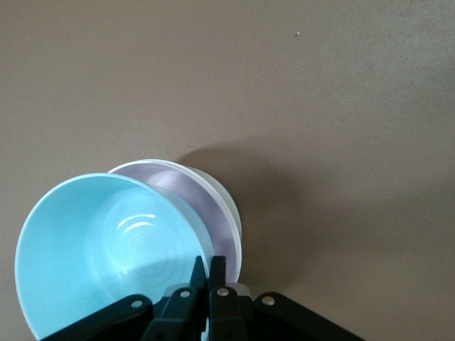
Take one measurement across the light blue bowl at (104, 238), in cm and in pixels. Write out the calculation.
Physical size ≈ 10.0 cm
Edges: (15, 271), (196, 214)
Size in the image = √((196 - 15)² + (271 - 214)²) = 190 px
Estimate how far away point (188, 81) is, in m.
0.211
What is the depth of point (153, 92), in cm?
22.0
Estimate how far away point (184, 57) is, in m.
0.209
